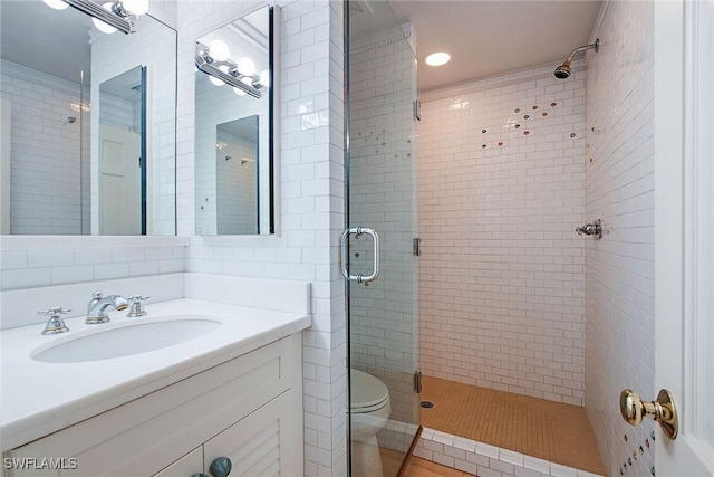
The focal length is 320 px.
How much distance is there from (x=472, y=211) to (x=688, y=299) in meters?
2.17

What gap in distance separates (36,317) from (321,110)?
3.94 ft

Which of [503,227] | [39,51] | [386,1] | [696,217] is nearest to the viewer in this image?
[696,217]

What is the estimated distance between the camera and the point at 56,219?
1.18 meters

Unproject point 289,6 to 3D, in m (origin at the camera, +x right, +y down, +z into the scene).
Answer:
(-0.26, -0.91, 1.26)

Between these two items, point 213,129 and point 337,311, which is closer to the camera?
point 337,311

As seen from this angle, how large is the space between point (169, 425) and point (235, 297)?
64cm

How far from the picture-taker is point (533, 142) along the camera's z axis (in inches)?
94.3

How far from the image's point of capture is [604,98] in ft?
5.64

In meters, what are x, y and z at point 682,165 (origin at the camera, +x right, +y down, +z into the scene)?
(0.51, -0.11, 0.51)

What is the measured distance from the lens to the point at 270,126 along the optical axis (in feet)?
4.10

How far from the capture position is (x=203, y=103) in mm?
1452

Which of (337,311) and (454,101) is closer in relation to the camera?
(337,311)

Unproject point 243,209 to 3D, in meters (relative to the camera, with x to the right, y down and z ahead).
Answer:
(-0.47, -0.12, 1.32)

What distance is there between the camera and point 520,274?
8.06 feet

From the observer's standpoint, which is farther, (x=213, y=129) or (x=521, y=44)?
(x=521, y=44)

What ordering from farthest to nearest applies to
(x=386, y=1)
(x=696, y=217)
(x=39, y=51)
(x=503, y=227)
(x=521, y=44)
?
1. (x=503, y=227)
2. (x=521, y=44)
3. (x=386, y=1)
4. (x=39, y=51)
5. (x=696, y=217)

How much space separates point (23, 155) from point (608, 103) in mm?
2510

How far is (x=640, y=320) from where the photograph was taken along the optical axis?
45.5 inches

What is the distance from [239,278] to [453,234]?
187 centimetres

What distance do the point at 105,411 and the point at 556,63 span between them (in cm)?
299

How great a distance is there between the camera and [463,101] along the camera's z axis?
2.63 metres

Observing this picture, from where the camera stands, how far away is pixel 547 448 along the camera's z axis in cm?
180
